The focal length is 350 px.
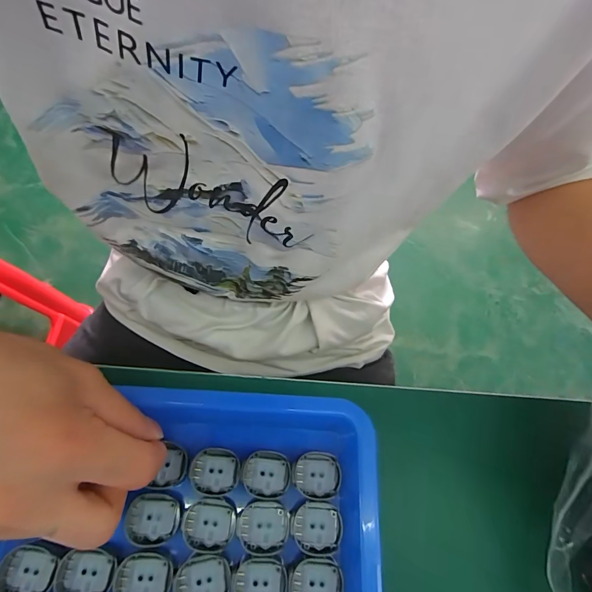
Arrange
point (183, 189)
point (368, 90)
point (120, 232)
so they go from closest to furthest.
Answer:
point (368, 90) < point (183, 189) < point (120, 232)

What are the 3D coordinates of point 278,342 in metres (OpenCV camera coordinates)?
(-0.018, 0.046, 0.343)

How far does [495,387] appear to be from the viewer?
3.111 ft

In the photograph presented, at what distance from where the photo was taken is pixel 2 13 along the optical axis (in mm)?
152

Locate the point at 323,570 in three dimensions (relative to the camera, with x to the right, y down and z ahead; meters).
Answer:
(0.015, 0.147, 0.183)

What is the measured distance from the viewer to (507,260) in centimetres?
110.6

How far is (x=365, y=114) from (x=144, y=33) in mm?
105

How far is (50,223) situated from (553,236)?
1.288 metres

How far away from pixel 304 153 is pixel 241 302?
0.179 m

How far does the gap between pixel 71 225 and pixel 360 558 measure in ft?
3.941

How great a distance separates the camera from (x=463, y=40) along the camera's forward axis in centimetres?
15.6

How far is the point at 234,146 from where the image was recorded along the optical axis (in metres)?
0.206

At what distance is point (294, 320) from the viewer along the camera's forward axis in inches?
13.50

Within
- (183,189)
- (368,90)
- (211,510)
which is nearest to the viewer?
(368,90)

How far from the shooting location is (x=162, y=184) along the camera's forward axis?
0.241 m

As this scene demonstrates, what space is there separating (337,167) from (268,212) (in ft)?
0.191

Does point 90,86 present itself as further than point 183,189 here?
No

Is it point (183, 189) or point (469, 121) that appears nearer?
point (469, 121)

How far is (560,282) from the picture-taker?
0.268m

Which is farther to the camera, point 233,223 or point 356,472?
point 233,223

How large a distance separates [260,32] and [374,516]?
0.781 feet

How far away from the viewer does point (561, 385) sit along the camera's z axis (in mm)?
946

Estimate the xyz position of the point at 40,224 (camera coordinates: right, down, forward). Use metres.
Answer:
(-0.811, -0.226, 1.098)
